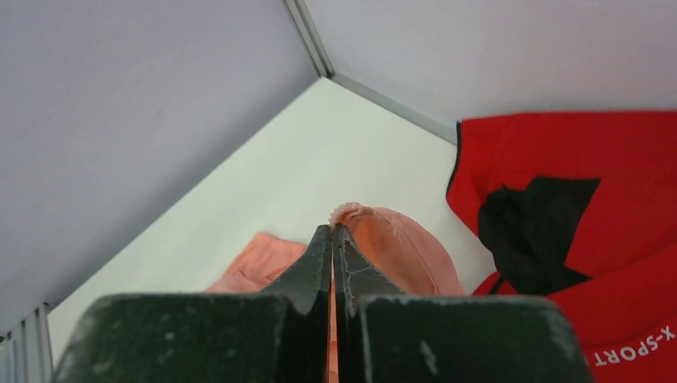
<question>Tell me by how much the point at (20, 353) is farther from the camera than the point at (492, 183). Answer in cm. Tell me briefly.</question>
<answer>About 19.0 centimetres.</answer>
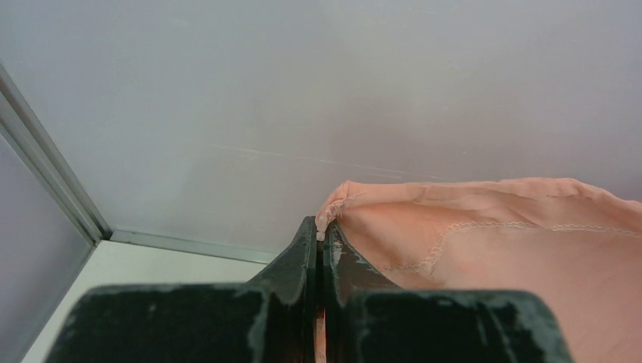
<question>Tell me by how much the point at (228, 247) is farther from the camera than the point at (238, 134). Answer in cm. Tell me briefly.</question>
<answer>About 18.2 centimetres.</answer>
